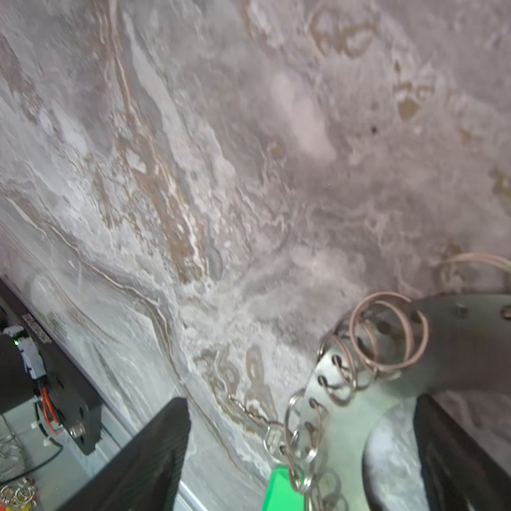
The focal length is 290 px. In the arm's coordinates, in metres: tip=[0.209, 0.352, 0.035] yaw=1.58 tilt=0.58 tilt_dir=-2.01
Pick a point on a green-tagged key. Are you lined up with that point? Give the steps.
Green-tagged key: pixel (282, 486)
Going straight down, the gripper lands at: (316, 384)
Offset right in the image: about -0.014 m
Offset up in the image: about -0.051 m
Image right, in the arm's axes = (cos(yaw), sin(yaw)) = (cos(1.58), sin(1.58)) = (-0.009, 1.000)
Image up, in the arm's axes = (-sin(yaw), cos(yaw)) = (-1.000, -0.009)
Move = offset right * image right + offset up * image up = -0.014 * (-0.009, 1.000) + (-0.051) * (-1.000, -0.009) = (0.051, -0.014) m
Target = tip + move = (0.209, 0.352) + (0.051, -0.014) = (0.260, 0.338) m
Length of the move = sqrt(0.051^2 + (-0.014)^2) = 0.053 m
Lined up (within 0.02 m)? 0.053 >= 0.02, so no
